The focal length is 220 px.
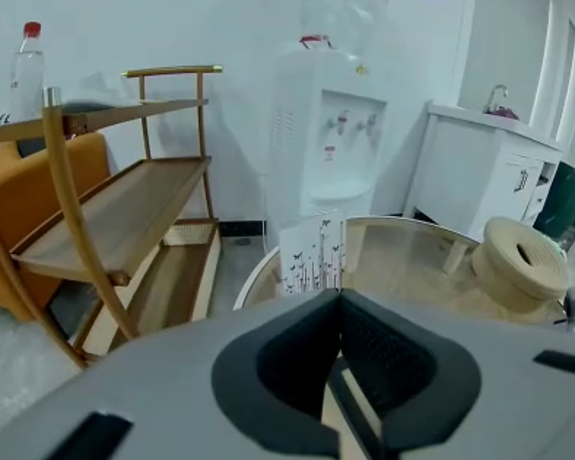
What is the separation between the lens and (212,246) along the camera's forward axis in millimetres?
895

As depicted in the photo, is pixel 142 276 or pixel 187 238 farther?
pixel 187 238

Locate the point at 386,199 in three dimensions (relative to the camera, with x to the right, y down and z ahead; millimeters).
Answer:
(581, -168, 1212)

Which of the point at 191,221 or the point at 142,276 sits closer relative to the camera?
the point at 142,276

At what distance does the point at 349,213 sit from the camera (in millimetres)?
705

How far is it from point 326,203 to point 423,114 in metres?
0.857

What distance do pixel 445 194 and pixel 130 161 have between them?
1.566 m

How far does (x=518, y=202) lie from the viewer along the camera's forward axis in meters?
0.811

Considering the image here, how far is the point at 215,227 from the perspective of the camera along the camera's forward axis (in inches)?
38.15

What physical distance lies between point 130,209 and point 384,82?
76.5 cm

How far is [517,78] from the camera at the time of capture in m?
0.897

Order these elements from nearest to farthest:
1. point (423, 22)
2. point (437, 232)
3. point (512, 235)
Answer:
point (512, 235)
point (437, 232)
point (423, 22)

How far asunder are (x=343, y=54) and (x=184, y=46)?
0.690 metres

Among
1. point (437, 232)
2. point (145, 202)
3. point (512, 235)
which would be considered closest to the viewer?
point (512, 235)

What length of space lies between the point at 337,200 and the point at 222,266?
632 mm

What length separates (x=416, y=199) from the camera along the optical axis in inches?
45.38

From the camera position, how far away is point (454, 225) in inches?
36.16

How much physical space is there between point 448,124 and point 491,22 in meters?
1.029

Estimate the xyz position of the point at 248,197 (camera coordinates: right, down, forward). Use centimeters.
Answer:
(-19.4, -15.4, 109.9)

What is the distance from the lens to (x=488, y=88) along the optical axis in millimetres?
942

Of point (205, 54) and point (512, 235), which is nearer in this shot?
point (512, 235)

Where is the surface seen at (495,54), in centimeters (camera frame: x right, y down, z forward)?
(144.6, -118.9, 78.8)

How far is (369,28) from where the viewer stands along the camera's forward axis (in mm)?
434
